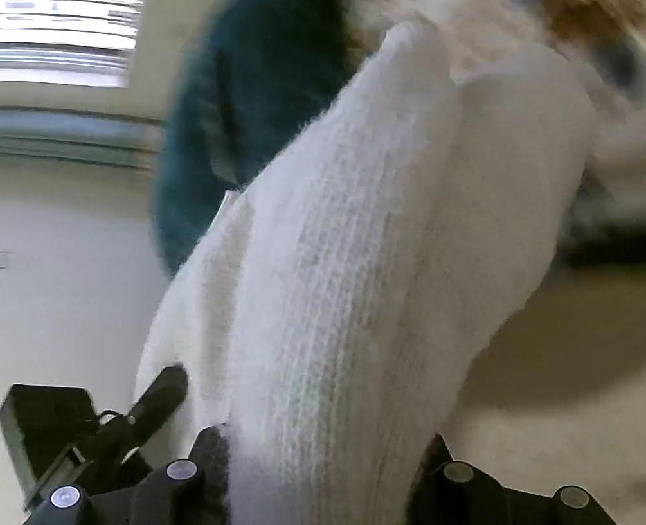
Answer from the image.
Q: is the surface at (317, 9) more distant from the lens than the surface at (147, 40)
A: No.
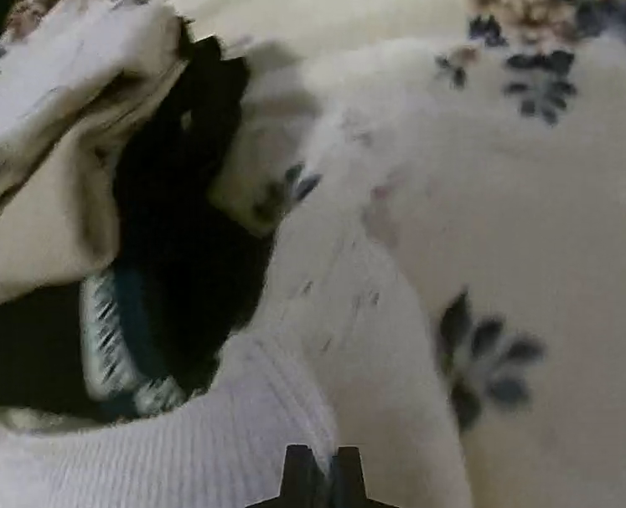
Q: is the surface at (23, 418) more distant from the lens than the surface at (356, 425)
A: Yes.
